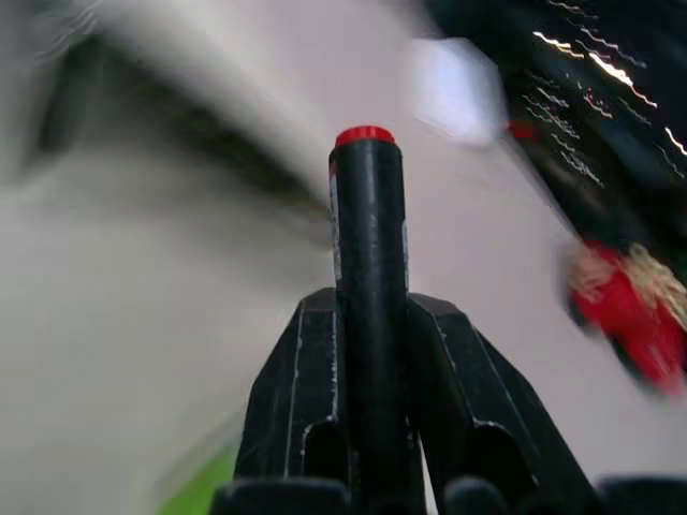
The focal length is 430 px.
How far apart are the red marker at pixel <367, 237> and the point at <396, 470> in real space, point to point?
About 1.8in apart.
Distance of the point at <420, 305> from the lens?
About 3.4in.
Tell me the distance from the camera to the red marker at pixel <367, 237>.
That's 3.6in.
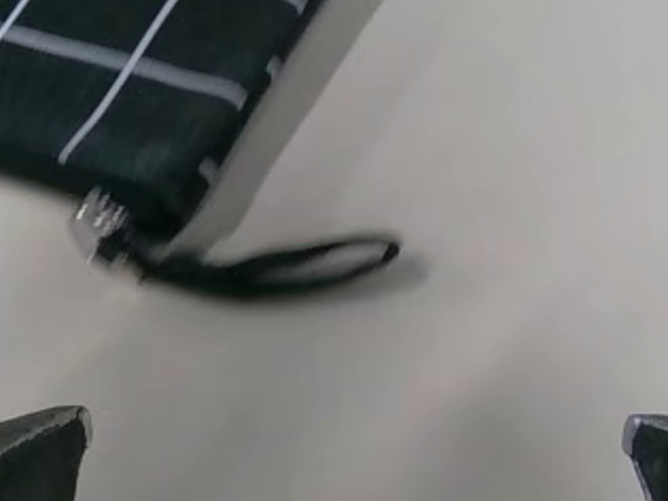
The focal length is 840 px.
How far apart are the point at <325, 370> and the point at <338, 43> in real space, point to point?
About 3.8in apart.
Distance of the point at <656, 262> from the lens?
About 6.7in.
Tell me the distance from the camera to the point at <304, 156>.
That's 8.0in.
